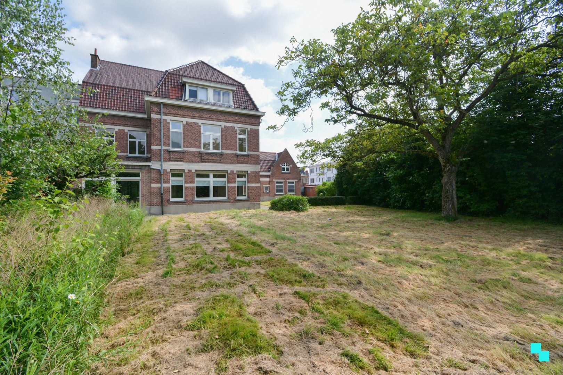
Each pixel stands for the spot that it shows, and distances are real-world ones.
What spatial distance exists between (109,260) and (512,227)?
40.4ft

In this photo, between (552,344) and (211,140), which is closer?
(552,344)

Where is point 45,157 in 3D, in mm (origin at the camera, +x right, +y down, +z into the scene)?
(-5158, -665, 5551)

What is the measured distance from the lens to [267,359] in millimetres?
2223

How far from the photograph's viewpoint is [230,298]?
11.2 ft

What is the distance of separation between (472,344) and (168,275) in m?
4.21

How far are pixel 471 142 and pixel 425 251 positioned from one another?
810cm

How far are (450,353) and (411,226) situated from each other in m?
8.43

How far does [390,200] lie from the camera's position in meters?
18.4

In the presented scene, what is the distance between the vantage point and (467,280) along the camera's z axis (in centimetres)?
420

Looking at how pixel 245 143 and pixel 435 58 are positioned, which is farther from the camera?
pixel 245 143

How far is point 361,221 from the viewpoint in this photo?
11461 millimetres

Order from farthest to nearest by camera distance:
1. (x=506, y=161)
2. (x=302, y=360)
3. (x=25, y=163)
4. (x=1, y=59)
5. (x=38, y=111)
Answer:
(x=506, y=161), (x=38, y=111), (x=25, y=163), (x=1, y=59), (x=302, y=360)

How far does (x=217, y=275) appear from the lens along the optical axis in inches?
171

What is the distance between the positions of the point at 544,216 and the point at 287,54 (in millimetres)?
12156

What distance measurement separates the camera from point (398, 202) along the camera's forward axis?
1770 centimetres

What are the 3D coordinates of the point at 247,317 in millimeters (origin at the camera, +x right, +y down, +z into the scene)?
(-393, 1490, 2914)

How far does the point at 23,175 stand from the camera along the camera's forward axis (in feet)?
16.3

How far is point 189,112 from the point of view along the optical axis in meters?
15.5

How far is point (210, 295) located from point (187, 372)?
4.84ft

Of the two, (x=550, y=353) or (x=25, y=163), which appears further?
(x=25, y=163)

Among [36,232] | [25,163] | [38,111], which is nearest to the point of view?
[36,232]

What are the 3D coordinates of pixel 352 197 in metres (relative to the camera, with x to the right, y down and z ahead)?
(6.35, 0.92, 22.80)
